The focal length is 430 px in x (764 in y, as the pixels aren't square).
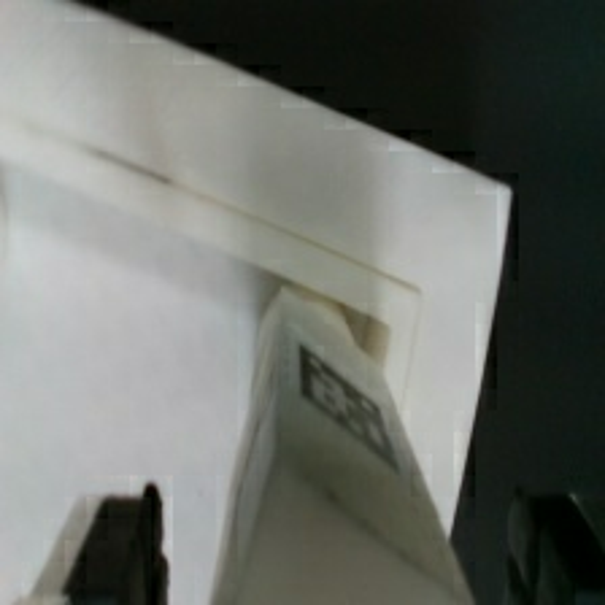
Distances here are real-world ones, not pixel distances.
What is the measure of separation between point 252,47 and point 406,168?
0.050m

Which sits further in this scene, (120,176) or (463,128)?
(463,128)

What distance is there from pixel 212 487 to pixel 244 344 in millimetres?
30

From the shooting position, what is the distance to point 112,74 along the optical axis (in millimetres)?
120

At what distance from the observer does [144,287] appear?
0.408ft

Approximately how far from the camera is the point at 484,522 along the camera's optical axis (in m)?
0.164

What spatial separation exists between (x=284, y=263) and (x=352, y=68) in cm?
4.1

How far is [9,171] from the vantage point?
4.57 inches

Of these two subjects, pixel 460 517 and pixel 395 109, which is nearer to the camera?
pixel 395 109

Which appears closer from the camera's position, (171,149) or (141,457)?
(171,149)

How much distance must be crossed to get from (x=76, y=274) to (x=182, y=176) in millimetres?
37

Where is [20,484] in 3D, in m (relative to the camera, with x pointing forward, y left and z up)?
(0.136, 0.091, -0.034)

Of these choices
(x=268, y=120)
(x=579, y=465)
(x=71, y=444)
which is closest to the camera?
(x=268, y=120)

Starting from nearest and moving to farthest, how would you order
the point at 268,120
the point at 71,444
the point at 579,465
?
the point at 268,120
the point at 71,444
the point at 579,465

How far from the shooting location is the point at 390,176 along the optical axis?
125 mm

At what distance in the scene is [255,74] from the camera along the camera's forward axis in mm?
121

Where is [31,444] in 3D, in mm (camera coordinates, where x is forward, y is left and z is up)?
(134, 86, -26)

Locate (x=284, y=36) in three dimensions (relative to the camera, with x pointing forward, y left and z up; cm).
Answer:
(12.7, 0.7, 4.4)

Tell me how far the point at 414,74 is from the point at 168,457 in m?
0.103

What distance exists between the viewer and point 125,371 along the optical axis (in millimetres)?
130

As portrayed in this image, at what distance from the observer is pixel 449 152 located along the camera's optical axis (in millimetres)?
138

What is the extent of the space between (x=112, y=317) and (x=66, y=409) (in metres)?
0.024

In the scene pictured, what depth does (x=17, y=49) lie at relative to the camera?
0.123 metres
